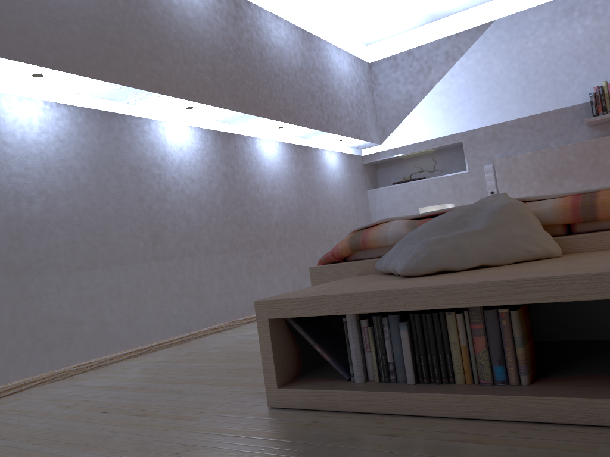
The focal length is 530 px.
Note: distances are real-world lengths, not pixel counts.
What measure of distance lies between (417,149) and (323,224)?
1276 mm

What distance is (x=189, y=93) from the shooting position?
10.00ft

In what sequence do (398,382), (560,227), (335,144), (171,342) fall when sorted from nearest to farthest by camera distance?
1. (398,382)
2. (560,227)
3. (171,342)
4. (335,144)

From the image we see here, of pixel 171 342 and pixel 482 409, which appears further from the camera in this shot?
pixel 171 342

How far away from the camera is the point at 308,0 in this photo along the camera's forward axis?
416 centimetres

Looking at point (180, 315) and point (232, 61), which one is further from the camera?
point (232, 61)

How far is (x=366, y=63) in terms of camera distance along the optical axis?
521cm

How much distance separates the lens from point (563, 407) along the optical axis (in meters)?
1.08

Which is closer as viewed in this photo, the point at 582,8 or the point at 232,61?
the point at 232,61

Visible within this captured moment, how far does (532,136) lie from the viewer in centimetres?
450

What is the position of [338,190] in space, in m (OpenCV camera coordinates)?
(0.30, -0.35, 4.84)

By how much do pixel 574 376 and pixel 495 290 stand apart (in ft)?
0.97

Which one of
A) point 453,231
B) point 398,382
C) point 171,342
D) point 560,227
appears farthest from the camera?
point 171,342

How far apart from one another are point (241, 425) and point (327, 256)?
0.96m

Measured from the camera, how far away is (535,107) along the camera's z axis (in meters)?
4.47

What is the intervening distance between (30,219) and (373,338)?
1762 mm

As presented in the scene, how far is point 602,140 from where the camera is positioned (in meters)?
4.13

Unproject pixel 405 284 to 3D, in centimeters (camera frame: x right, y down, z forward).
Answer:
(26, 14, 135)

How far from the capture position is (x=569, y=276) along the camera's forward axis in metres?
1.07

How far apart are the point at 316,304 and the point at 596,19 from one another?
13.4 ft

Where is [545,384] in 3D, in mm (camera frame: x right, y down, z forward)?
(538, 349, 1180)

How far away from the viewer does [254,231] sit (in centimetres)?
372

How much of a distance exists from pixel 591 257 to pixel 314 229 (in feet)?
10.1
